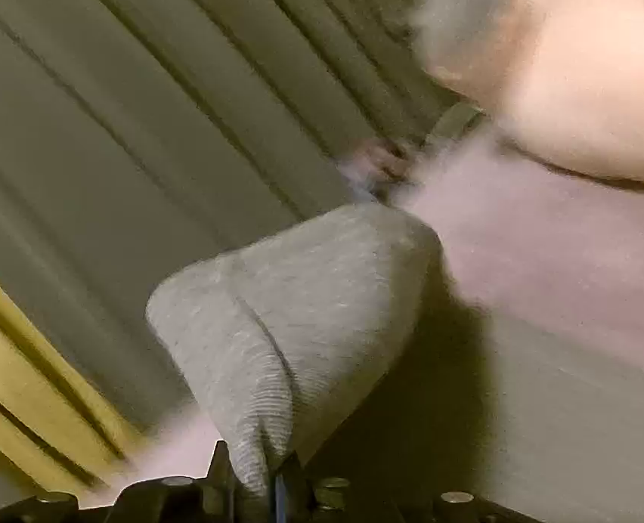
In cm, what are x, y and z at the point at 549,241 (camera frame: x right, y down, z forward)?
(12.6, -1.4, 29.4)

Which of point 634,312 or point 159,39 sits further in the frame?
point 159,39

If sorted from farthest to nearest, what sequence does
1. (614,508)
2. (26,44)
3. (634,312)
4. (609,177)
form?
(26,44), (609,177), (634,312), (614,508)

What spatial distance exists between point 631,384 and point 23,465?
105.3 centimetres

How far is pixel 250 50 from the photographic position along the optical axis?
1010 millimetres

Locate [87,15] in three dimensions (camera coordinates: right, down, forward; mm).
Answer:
(-397, -449, 868)

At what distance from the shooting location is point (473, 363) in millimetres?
253

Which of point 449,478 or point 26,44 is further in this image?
point 26,44

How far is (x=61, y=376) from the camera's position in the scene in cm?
94.7

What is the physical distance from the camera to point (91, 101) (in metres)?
0.903

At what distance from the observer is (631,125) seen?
27.5 centimetres

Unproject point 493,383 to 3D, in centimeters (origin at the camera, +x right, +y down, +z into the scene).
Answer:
(7.7, 5.2, 23.8)

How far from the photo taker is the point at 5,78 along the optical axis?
0.832 metres

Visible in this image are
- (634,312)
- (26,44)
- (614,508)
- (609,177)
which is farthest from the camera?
(26,44)

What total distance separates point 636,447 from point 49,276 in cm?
93.8

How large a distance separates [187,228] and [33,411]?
17.58 inches

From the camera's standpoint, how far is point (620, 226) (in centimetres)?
26.9

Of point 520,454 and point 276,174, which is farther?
point 276,174

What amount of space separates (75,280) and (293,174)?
0.444 meters

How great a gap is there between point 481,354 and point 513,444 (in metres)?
0.056

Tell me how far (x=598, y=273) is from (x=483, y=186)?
13.8 cm

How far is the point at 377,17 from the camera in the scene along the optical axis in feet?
3.525

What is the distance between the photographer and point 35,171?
877 millimetres
